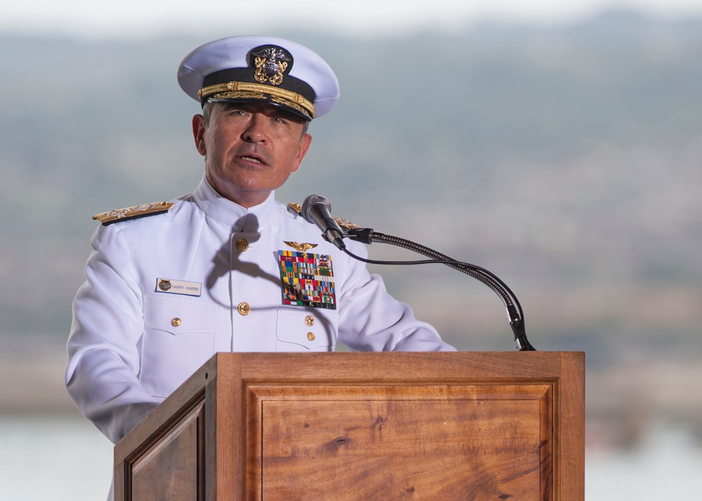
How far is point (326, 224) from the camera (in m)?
10.297
